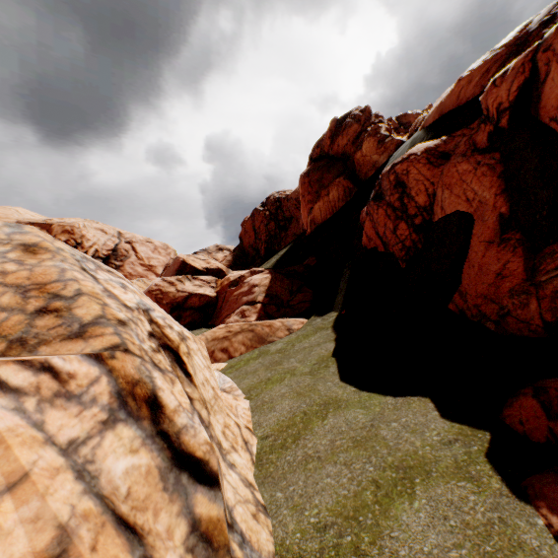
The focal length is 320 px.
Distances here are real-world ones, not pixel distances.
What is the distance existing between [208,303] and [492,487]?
72.5ft

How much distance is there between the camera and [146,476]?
3820mm

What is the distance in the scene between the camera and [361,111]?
28.0m

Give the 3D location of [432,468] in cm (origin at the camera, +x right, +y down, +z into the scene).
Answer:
(287, 354, 580)

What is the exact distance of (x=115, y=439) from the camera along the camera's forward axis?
3804 millimetres

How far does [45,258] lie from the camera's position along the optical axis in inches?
228

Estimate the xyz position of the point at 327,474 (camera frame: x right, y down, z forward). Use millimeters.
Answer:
(1005, 3983, 6413)

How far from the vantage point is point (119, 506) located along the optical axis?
3.35 meters

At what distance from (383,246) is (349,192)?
566 inches

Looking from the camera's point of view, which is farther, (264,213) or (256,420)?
(264,213)

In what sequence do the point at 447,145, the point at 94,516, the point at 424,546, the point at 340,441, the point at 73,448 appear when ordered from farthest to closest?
the point at 447,145
the point at 340,441
the point at 424,546
the point at 73,448
the point at 94,516

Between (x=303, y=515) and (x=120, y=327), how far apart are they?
4577 mm

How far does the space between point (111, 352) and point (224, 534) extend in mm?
2828

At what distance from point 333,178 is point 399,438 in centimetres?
2702

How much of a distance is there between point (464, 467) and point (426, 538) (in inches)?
63.1

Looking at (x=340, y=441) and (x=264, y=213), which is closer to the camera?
(x=340, y=441)

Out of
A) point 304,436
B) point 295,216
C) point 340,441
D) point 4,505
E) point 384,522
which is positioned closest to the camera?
point 4,505

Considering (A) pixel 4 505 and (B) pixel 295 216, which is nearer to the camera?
(A) pixel 4 505

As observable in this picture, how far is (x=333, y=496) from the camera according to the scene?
5.86 metres

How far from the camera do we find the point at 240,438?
7.48 m

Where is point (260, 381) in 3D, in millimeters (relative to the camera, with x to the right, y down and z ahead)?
(-646, 3720, 11577)

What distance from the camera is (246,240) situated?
54392 mm

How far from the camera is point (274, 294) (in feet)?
70.5
